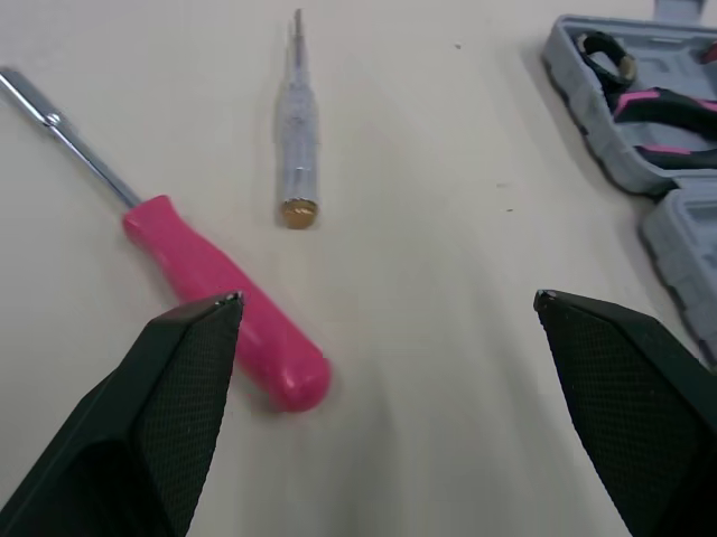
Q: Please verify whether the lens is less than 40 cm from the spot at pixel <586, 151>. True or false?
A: true
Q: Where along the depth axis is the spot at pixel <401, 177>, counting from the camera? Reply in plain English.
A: Somewhere near 21 cm.
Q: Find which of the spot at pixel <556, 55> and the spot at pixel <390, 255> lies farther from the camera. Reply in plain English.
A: That's the spot at pixel <556, 55>.
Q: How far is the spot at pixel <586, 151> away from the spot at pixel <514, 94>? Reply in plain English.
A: ~5 cm
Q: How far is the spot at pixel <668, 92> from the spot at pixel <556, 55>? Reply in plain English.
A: The distance is about 6 cm.
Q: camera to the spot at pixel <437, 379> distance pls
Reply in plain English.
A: Looks like 16 cm.
